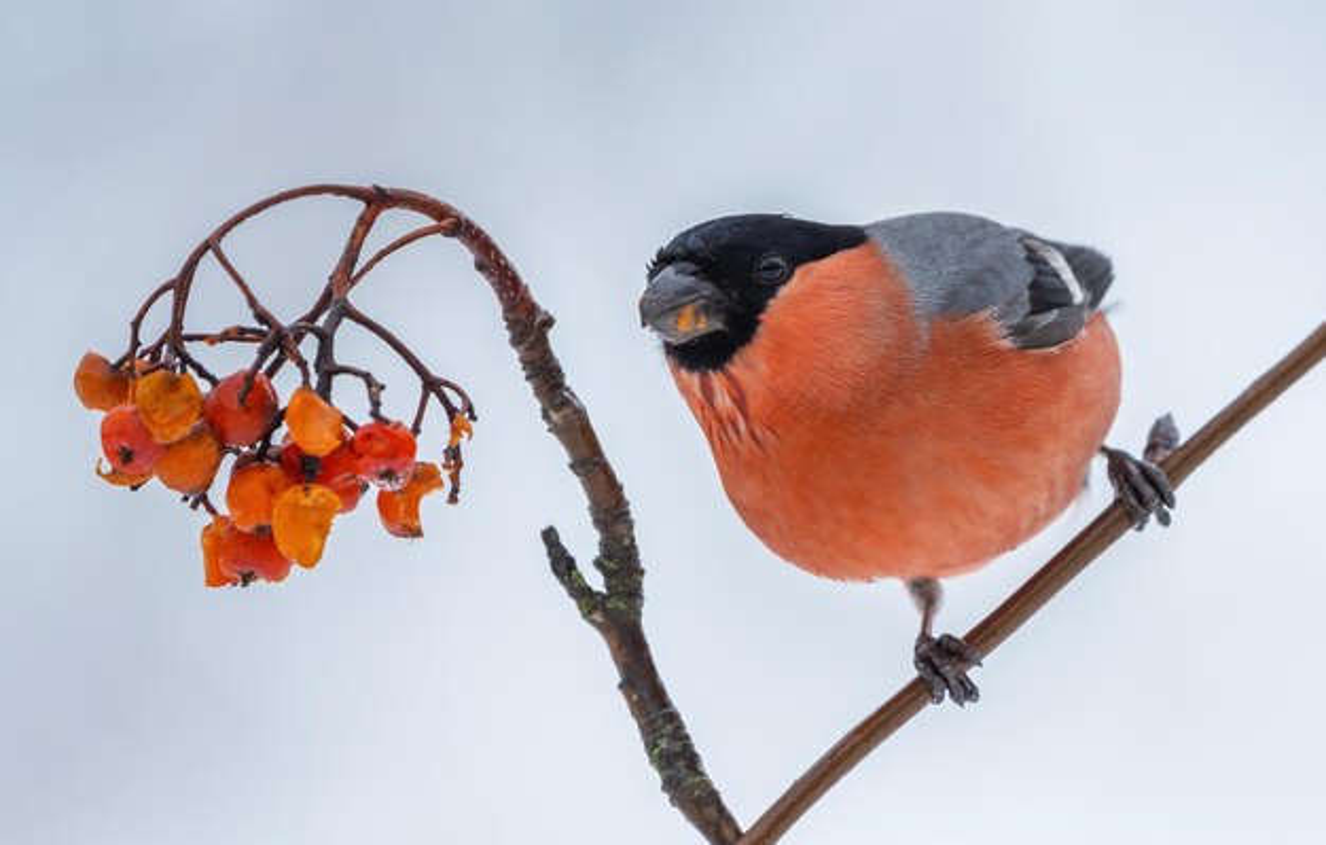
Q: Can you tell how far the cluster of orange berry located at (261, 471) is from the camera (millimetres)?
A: 380 millimeters
